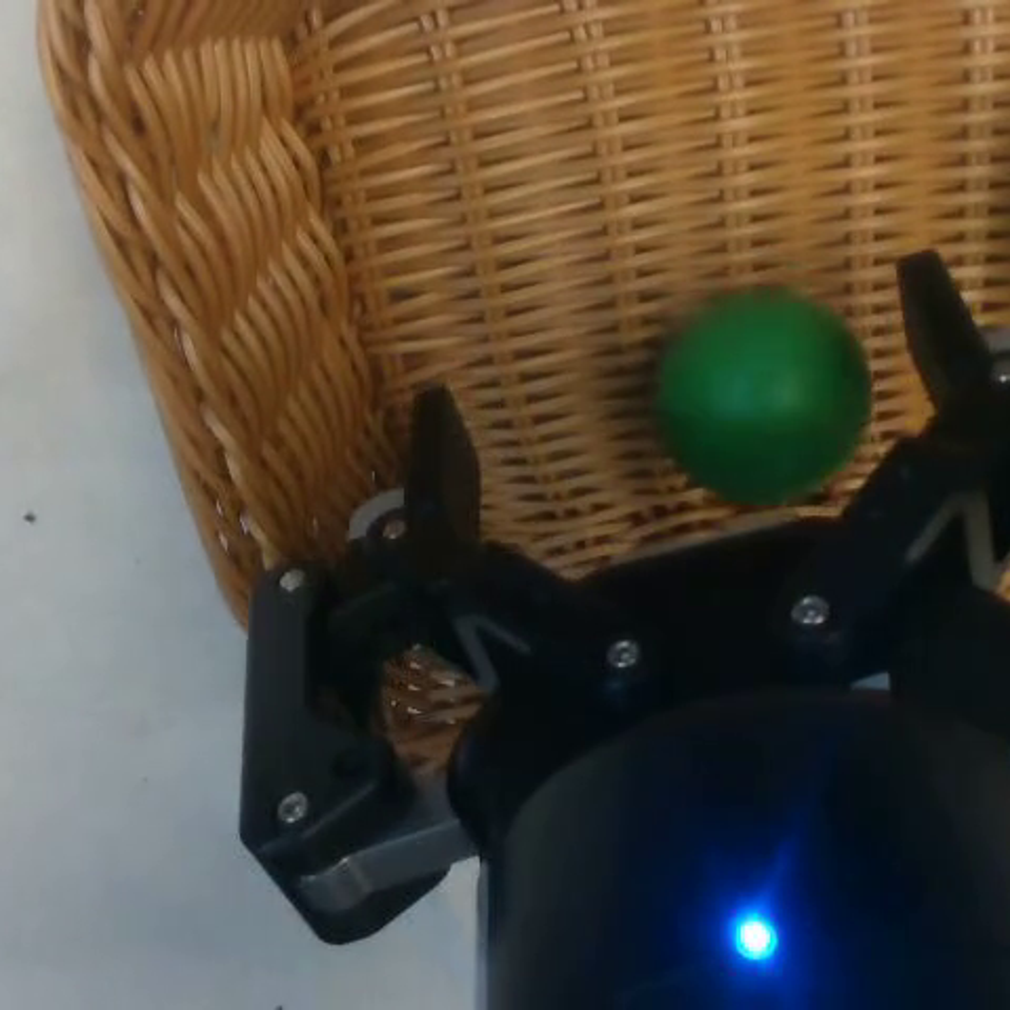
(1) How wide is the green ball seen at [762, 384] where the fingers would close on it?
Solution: 43 millimetres
